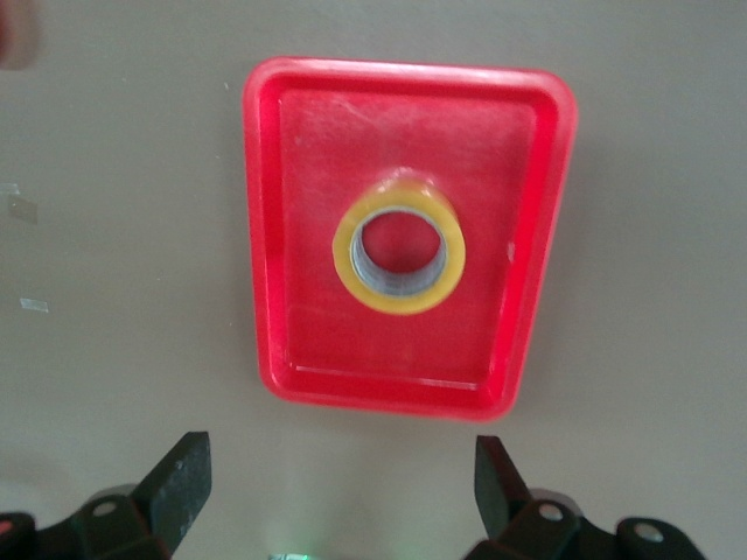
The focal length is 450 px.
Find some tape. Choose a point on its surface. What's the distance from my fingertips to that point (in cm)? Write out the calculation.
Where the fingertips would meet: pixel (346, 446), depth ≈ 16.4 cm
Tape: pixel (379, 288), depth ≈ 40.6 cm
Forward = object depth - fingertip depth = 40.6 - 16.4 = 24.2 cm
Right of the fingertips ≈ 1.4 cm
Down from the fingertips ≈ -5.4 cm
Distance = sqrt(forward^2 + right^2 + down^2) = sqrt(24.2^2 + 1.4^2 + (-5.4)^2) = 24.8 cm
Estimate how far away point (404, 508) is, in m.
0.571
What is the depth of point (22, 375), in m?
0.546
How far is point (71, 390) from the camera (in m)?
0.547
